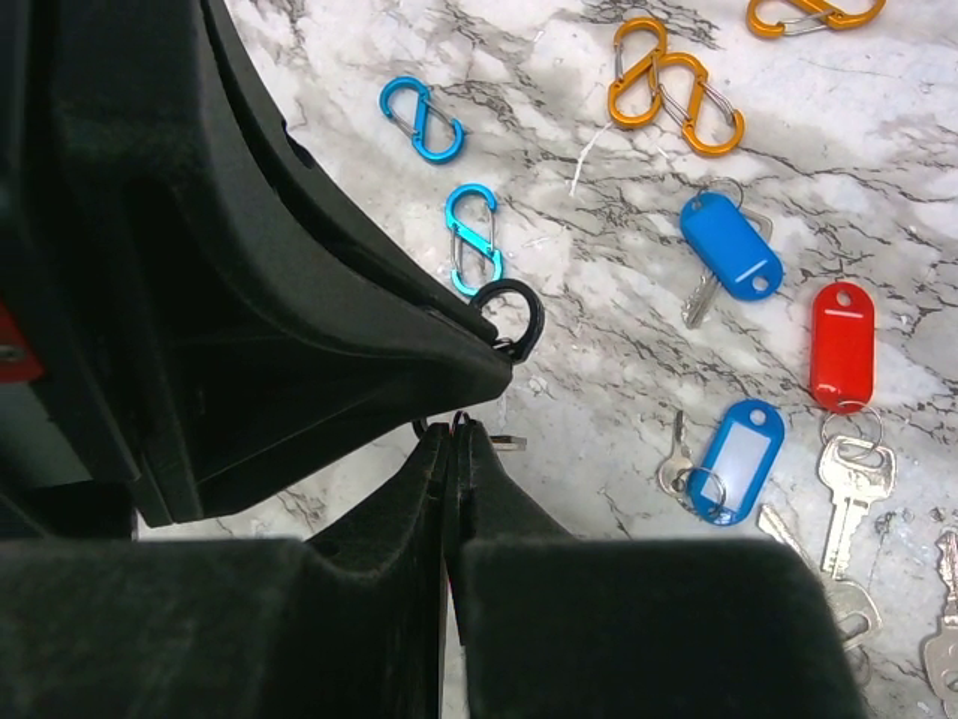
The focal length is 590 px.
> Tearing strips off a print of this image starting at its bottom, which of the red tag at (843, 310) or the silver key at (856, 486) is torn away first?
the silver key
> Compared with the spot now at the image centre, does the red tag at (843, 310) slip out of the picture later or earlier when the camera turns left?
earlier
